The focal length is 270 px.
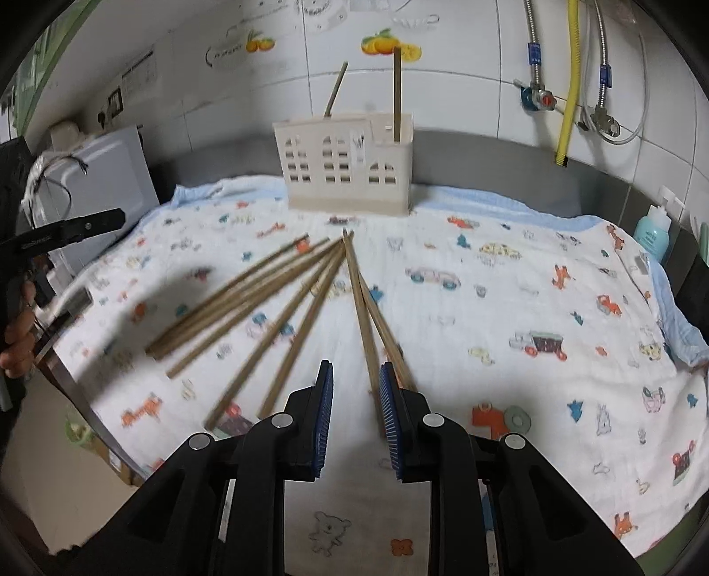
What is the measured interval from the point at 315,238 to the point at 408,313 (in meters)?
0.17

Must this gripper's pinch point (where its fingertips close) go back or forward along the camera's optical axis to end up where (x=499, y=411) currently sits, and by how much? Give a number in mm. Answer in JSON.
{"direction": "forward", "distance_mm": 28}

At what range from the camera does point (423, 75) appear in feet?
1.06

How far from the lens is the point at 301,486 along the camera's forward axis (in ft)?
0.44

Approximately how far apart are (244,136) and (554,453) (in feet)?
2.21

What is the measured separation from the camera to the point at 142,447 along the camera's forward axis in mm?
141

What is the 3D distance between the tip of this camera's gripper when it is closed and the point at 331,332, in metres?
0.10

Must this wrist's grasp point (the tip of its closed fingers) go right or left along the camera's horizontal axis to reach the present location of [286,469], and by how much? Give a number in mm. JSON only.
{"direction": "left", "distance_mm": 19}

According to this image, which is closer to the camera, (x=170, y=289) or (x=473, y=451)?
(x=473, y=451)

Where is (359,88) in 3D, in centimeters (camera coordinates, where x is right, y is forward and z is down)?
(0.9, 36.4, -36.6)

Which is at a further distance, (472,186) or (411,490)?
(472,186)

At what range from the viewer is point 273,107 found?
41.2 cm

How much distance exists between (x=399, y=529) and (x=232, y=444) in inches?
4.45

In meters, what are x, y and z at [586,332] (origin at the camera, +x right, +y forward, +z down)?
(0.226, 0.193, 0.030)

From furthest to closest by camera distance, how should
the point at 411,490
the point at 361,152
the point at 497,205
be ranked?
the point at 497,205 → the point at 361,152 → the point at 411,490

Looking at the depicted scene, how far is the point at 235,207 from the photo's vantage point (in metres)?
0.45

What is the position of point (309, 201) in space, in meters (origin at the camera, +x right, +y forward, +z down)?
(-0.068, 0.393, -0.152)

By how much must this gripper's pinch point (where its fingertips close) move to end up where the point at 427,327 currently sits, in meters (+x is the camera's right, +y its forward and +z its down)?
(0.060, 0.091, -0.015)

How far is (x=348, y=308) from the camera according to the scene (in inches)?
9.52

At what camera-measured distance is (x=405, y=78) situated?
1.093 feet

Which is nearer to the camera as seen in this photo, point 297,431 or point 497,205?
point 297,431

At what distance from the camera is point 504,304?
0.23 metres

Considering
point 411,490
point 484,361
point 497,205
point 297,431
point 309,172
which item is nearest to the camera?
point 297,431

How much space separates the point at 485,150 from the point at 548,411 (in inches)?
15.90

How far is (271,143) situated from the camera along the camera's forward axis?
44.0cm

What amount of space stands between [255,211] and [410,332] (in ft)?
1.14

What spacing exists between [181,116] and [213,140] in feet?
0.42
